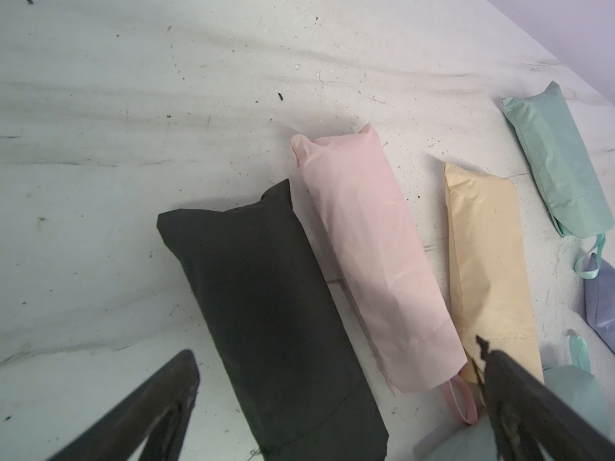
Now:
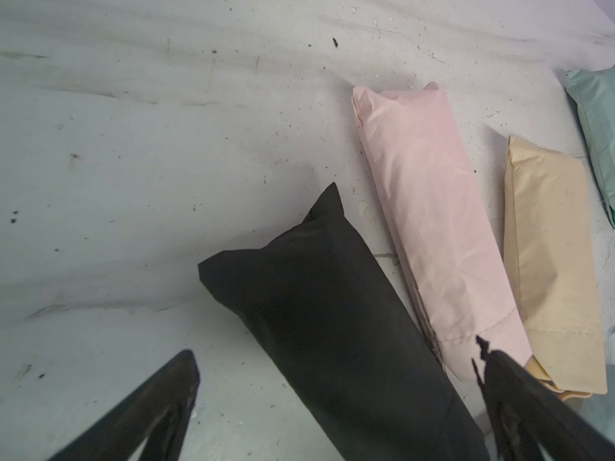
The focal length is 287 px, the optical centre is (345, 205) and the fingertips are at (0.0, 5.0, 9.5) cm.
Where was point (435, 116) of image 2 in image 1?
[365, 156]
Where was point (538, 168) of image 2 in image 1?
[470, 191]
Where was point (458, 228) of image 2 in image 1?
[388, 252]
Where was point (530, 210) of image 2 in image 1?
[465, 229]
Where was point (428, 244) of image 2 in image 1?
[362, 269]
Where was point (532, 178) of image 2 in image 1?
[465, 200]
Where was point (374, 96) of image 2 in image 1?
[308, 144]
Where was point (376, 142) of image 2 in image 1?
[312, 183]
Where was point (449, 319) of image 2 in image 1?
[387, 335]
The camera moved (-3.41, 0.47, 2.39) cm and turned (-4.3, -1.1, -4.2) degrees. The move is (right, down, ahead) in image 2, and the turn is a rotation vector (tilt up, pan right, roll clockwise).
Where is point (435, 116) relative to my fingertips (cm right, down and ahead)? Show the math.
In image 1: (365, 156)
Lens distortion: small
Corrected for the turn = (365, 156) rotated by (4.3, 1.1, 4.2) degrees = (375, 135)
Shift in x = 375 - 435 = -60 px
Pixels from centre = 375 - 345 = 30 px
Depth = (focal length * move right - pixels from centre * move ahead) / shift = (287 * (-3.41) - 30 * 2.39) / (-60) = (-978.67 - 71.7) / (-60) = -1050.37 / (-60) = 17.5 cm
Right of the camera ≈ 5.5 cm
Down from the camera ≈ -5.1 cm
From the fingertips = (right, down, depth) - fingertips = (5.5, -5.1, 17.5) - (0.0, 5.0, 9.5) = (5.5, -10.1, 8.0) cm
Is that point where the fingertips would close? no
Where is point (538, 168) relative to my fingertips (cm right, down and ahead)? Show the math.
In image 1: (470, 191)
Lens distortion: small
Corrected for the turn = (470, 191) rotated by (4.3, 1.1, 4.2) degrees = (479, 179)
Shift in x = 479 - 538 = -59 px
Pixels from centre = 479 - 345 = 134 px
Depth = (focal length * move right - pixels from centre * move ahead) / shift = (287 * (-3.41) - 134 * 2.39) / (-59) = (-978.67 - 320.26) / (-59) = -1298.93 / (-59) = 22.0 cm
Right of the camera ≈ 14.8 cm
Down from the camera ≈ -2.6 cm
From the fingertips = (right, down, depth) - fingertips = (14.8, -2.6, 22.0) - (0.0, 5.0, 9.5) = (14.8, -7.6, 12.5) cm
Is that point where the fingertips would close? no
